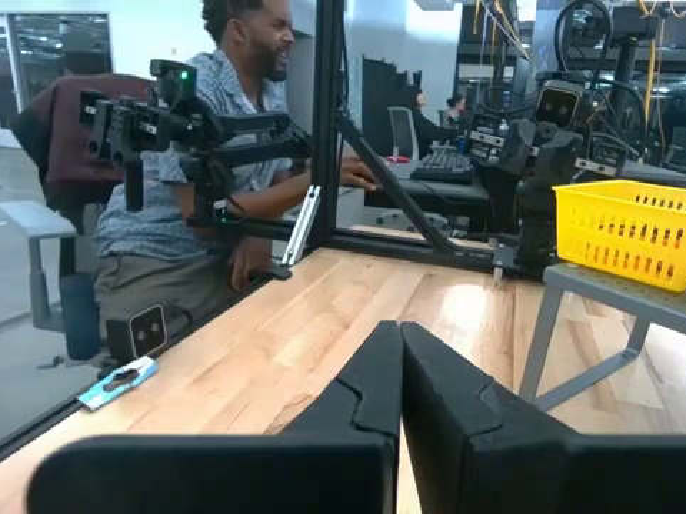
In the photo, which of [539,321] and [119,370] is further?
[119,370]

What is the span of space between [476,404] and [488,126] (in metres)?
0.563

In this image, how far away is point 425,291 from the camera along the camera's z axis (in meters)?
0.655

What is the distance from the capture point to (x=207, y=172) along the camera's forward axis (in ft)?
2.896

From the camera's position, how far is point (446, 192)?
1.115 m

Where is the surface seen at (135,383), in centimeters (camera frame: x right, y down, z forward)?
(-18.2, 11.1, 41.1)

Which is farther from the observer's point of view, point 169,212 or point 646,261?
point 169,212

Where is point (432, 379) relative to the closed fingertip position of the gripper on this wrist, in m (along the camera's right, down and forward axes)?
(0.000, 0.001, -0.033)

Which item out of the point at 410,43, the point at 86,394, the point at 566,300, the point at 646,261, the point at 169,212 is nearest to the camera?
the point at 646,261

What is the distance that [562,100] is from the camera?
20.96 inches

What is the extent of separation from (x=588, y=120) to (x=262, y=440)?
1.988ft

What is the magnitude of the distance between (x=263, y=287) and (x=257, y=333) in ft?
0.427

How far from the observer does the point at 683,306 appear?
0.291 m

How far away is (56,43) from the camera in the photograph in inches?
154.61

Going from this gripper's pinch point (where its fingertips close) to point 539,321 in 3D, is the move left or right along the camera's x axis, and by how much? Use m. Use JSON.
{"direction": "right", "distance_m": 0.140}

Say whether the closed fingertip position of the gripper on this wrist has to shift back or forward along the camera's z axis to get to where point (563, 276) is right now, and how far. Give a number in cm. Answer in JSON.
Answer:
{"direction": "forward", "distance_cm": 23.0}

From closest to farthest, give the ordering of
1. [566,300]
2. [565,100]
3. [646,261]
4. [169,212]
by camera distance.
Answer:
[646,261], [565,100], [566,300], [169,212]

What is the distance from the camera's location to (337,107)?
75.5 centimetres

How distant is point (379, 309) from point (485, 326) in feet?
0.433

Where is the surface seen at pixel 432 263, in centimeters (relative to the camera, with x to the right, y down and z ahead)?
(15.1, 1.1, 77.4)

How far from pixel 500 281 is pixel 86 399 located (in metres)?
0.563

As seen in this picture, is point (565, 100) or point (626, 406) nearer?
point (626, 406)

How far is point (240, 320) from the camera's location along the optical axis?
0.543 meters

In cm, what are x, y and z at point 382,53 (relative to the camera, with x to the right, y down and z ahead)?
(32.0, -163.0, 371.1)

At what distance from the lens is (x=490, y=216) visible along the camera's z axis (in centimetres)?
109.7

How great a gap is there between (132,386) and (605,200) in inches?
16.18

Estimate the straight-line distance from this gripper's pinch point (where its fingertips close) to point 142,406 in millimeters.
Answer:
350
